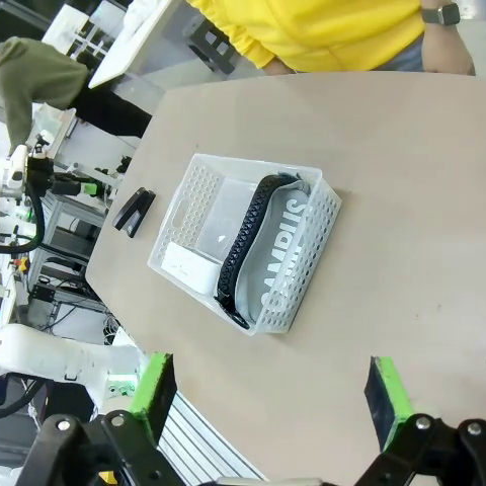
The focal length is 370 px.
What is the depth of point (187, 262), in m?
0.549
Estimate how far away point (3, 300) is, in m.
2.069
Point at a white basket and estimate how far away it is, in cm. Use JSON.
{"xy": [213, 196], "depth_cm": 65.4}
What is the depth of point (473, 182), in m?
0.358
